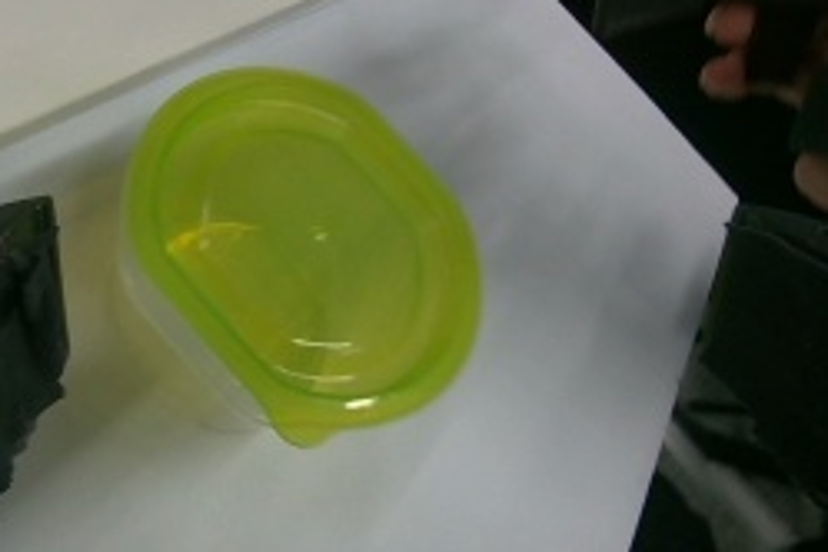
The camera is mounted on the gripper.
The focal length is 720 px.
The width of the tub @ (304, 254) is 10.1 centimetres.
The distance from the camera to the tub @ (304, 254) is 18.8 centimetres.
